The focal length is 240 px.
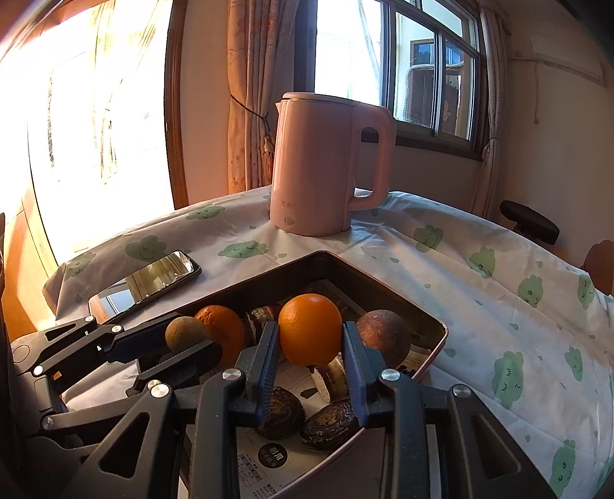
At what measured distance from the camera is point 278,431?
11.4cm

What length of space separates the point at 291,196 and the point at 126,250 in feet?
0.85

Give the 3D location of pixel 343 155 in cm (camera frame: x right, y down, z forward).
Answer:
(5.1, -13.4, 32.4)

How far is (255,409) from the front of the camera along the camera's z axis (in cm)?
6.3

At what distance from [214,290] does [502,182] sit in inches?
101.25

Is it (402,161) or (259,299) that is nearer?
(259,299)

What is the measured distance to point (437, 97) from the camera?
51.33 inches

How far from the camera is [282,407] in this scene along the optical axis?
4.89 inches

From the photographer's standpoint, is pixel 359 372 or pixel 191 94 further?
pixel 191 94

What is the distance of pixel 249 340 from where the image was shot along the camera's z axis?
179 millimetres

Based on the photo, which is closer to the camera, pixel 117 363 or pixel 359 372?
pixel 359 372

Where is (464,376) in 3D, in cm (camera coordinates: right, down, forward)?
(13.8, 10.8, 15.7)

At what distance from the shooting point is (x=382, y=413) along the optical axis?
0.06 meters

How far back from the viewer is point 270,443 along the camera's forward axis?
0.12 meters

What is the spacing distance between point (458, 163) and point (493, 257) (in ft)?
5.70

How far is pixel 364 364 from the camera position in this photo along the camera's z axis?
3.20 inches

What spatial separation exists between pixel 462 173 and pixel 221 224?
2.00 m
